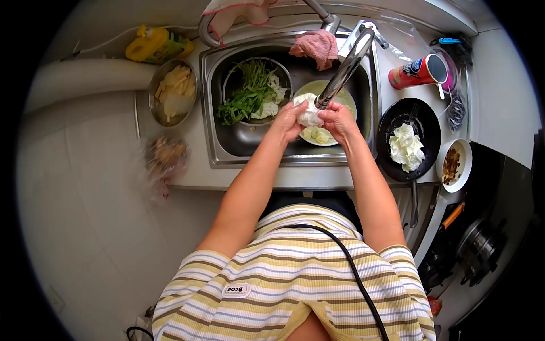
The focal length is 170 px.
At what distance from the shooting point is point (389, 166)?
1.551ft

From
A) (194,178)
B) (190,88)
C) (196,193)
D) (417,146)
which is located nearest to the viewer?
(417,146)

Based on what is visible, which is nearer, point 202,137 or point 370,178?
point 370,178

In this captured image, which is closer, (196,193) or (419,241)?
(419,241)

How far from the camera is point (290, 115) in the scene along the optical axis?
400mm

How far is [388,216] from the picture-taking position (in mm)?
289

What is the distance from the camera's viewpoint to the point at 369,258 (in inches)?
7.57

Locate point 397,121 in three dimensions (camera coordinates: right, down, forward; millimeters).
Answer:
(363, -164, 434)

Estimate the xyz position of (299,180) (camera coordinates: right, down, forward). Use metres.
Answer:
(0.058, 0.020, 0.544)

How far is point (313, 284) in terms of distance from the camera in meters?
0.18

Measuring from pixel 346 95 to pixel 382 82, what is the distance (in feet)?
0.51

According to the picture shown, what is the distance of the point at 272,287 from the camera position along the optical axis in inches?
7.19

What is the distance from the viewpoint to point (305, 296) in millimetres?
169

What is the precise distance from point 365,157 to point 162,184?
641 mm

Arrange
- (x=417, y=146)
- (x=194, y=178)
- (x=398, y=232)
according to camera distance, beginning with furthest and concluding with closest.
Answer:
(x=194, y=178), (x=417, y=146), (x=398, y=232)

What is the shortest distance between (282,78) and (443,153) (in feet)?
2.10

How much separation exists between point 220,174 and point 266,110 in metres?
0.29

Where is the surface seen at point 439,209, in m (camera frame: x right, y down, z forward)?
(0.691, 0.154, 0.509)

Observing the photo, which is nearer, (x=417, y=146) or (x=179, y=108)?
(x=417, y=146)

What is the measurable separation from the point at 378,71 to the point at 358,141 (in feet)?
0.89

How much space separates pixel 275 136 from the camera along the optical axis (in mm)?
401

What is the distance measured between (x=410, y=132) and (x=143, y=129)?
98.7cm

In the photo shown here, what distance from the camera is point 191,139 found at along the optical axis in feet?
1.86
